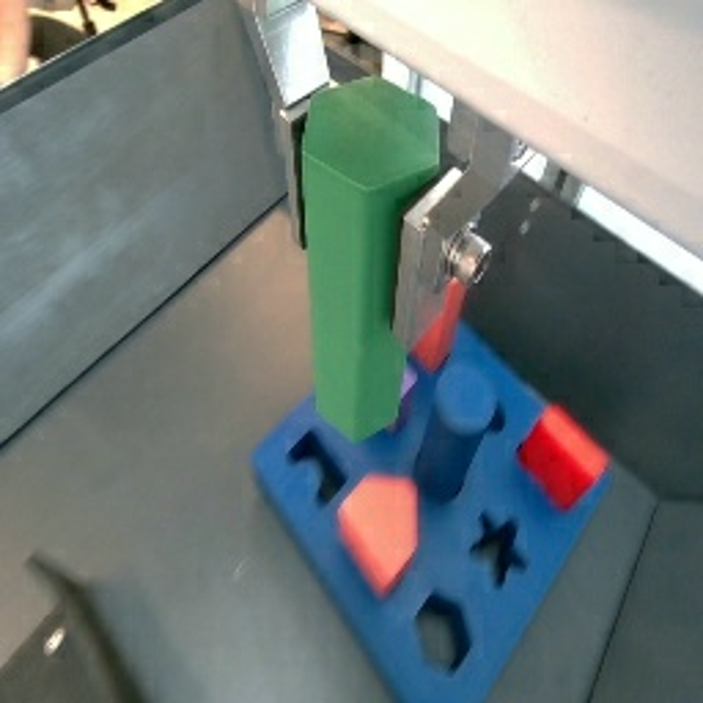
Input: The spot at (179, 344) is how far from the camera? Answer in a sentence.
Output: I'd say 49.3 cm.
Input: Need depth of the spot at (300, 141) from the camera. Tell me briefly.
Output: Depth: 13.0 cm.
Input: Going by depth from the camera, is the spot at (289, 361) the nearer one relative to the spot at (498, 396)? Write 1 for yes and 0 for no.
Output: 0
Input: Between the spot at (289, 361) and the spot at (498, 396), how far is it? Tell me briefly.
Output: About 22.4 cm apart.
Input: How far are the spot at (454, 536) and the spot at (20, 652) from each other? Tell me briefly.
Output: About 36.6 cm apart.
